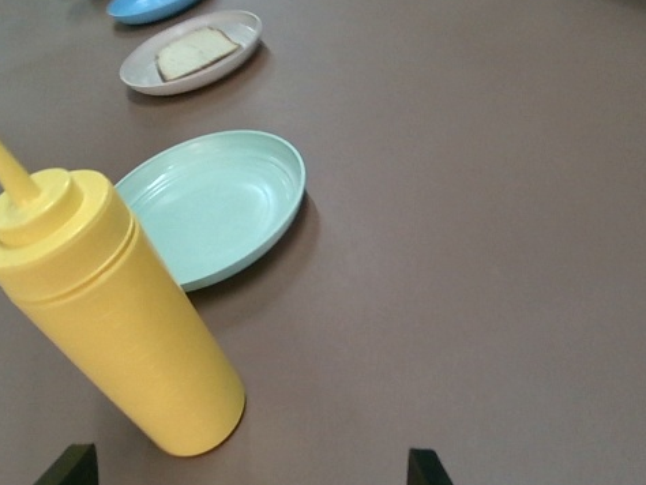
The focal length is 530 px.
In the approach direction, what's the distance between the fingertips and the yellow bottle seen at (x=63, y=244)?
0.04 metres.
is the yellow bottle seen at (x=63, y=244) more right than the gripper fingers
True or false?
false
